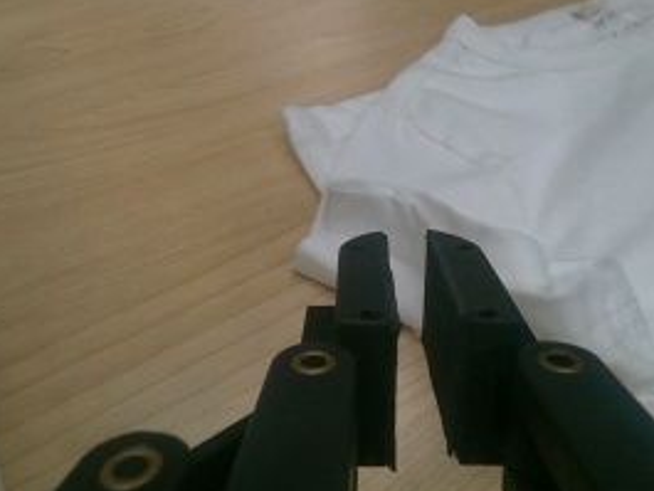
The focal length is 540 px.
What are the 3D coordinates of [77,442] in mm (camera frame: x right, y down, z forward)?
(-73, 58, 161)

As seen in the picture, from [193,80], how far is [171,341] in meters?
0.133

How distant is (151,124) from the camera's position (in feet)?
0.778

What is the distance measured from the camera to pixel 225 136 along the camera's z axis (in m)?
0.233

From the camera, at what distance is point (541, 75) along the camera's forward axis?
0.780 ft

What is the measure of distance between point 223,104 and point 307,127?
0.043 meters

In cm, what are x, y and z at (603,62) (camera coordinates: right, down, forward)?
(12.7, -8.4, 24.0)

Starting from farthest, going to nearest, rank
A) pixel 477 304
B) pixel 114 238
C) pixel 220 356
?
pixel 114 238
pixel 220 356
pixel 477 304

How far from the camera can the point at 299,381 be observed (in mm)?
69

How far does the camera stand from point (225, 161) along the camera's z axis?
22.5 centimetres

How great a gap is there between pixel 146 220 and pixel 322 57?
12.0 cm

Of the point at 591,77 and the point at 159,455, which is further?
the point at 591,77

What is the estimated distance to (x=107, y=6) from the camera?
0.947ft

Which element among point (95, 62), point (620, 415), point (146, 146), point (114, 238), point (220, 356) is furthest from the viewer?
point (95, 62)

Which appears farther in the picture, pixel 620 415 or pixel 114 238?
pixel 114 238

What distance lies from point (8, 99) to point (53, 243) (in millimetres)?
89

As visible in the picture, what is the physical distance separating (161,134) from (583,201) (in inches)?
6.89

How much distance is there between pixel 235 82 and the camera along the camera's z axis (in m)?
0.253

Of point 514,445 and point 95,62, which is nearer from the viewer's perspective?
point 514,445

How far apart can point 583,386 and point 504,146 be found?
6.59 inches

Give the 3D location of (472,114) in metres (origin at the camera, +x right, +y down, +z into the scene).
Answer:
(0.062, -0.056, 0.226)

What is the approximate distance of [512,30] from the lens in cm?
26.7

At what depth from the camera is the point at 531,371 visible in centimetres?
6.9
